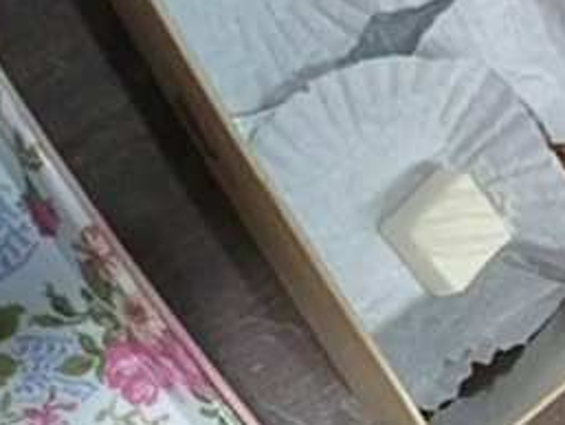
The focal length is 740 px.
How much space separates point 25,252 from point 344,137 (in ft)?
0.279

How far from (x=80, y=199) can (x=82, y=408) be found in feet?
0.174

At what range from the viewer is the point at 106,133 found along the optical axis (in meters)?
0.184

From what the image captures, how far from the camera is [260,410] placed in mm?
195

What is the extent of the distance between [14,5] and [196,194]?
0.068 meters

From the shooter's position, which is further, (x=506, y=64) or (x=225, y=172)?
(x=506, y=64)

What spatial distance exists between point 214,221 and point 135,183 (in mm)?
23

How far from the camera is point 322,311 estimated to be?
168 millimetres

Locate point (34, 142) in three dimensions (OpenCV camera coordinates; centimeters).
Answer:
(-5.6, -1.5, 15.9)

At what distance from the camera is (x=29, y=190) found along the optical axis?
168 mm

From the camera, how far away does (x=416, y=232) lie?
186 millimetres

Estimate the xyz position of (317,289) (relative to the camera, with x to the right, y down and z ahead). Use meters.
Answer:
(0.007, 0.016, 0.157)

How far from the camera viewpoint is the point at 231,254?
0.193 m

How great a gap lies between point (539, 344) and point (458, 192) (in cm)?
4.8

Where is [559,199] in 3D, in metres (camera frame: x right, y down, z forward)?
(0.073, -0.003, 0.186)

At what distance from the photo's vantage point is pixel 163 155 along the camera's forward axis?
18.7 centimetres

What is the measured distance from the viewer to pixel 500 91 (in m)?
0.183

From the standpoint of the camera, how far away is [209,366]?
0.175m

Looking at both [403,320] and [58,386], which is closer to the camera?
[58,386]

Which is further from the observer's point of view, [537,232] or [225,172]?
[537,232]

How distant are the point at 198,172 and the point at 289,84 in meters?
0.032
